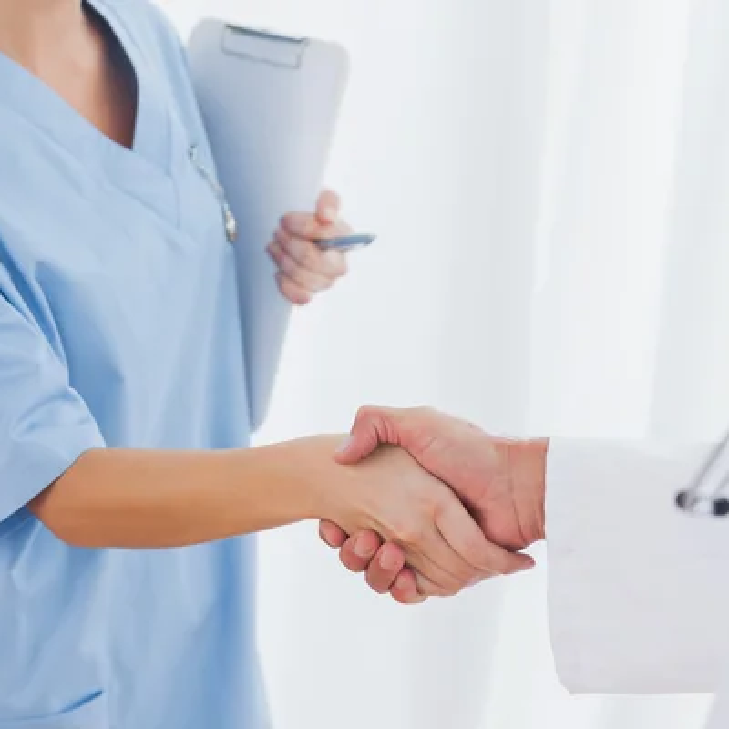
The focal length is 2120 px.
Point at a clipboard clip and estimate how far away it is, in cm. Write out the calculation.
Position in the image: (263, 46)
Edges: (223, 37), (303, 53)
Apparent span = sqrt((303 - 223)**2 + (53 - 37)**2) = 82 px
Real span ~ 6.4 cm
Depth = focal length * real span / apparent span = 2120 * 6.4 / 82 = 165.5 cm
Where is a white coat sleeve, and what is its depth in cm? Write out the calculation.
Position in the image: (642, 567)
Edges: (636, 445), (649, 693)
Apparent span = sqrt((649 - 636)**2 + (693 - 445)**2) = 248 px
Real span ~ 16.8 cm
Depth = focal length * real span / apparent span = 2120 * 16.8 / 248 = 143.6 cm
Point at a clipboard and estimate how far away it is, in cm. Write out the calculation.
Position in the image: (265, 159)
Edges: (254, 429), (265, 31)
Apparent span = sqrt((265 - 254)**2 + (429 - 31)**2) = 398 px
Real span ~ 31.6 cm
Depth = focal length * real span / apparent span = 2120 * 31.6 / 398 = 168.3 cm
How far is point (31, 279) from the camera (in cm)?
143.3
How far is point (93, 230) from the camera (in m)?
1.501
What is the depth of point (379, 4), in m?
1.936
